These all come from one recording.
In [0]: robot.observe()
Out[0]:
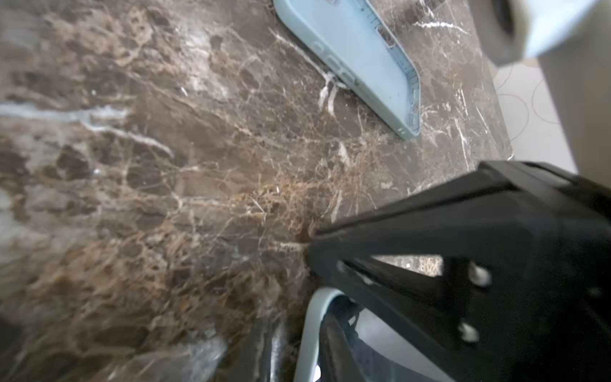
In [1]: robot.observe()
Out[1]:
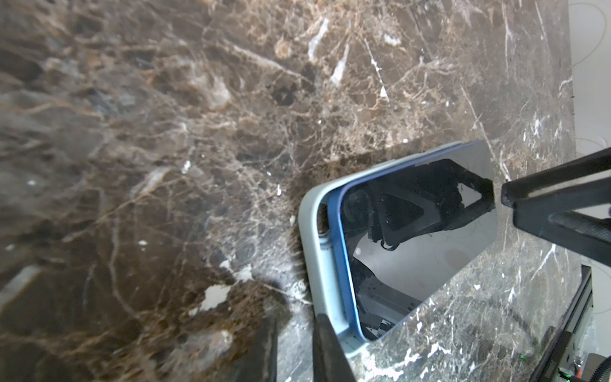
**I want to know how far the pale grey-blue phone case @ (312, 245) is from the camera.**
The camera is 3.9 inches from the pale grey-blue phone case @ (312, 245).

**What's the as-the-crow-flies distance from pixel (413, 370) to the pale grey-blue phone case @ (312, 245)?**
Estimated: 4.7 inches.

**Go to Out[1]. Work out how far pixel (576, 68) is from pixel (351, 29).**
About 23.6 inches.

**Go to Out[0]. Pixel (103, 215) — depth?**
2.8 inches from the camera.

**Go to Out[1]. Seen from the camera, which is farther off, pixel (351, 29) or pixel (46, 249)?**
pixel (351, 29)

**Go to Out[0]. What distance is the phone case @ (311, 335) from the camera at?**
4.0 inches, roughly.

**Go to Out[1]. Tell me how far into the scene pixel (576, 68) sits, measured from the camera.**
The depth is 18.6 inches.

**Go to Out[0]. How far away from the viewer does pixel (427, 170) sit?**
Estimated at 9.1 inches.

